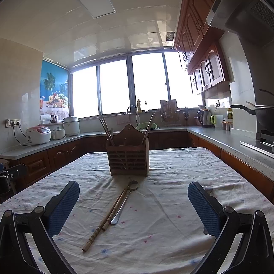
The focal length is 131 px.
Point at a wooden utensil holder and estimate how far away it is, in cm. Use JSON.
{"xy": [129, 155], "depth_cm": 46.4}
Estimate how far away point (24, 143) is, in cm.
125.2
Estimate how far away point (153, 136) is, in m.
1.619
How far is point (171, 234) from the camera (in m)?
0.188
